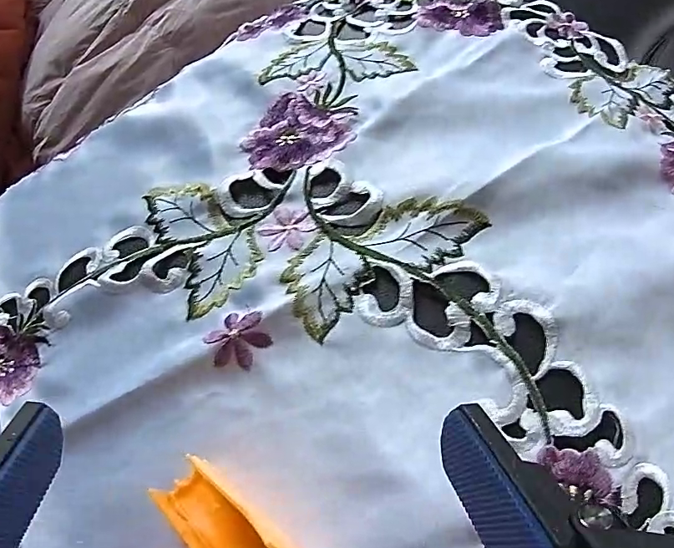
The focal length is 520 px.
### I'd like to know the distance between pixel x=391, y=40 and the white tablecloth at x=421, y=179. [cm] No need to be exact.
Just about 12 centimetres.

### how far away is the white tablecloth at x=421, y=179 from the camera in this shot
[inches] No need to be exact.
Close to 10 inches.

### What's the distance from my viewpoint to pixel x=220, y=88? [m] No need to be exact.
It's roughly 0.32 metres from the lens.

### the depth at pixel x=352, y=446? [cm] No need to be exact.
About 18 centimetres.

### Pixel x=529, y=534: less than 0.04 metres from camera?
No

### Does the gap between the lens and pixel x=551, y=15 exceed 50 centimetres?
No

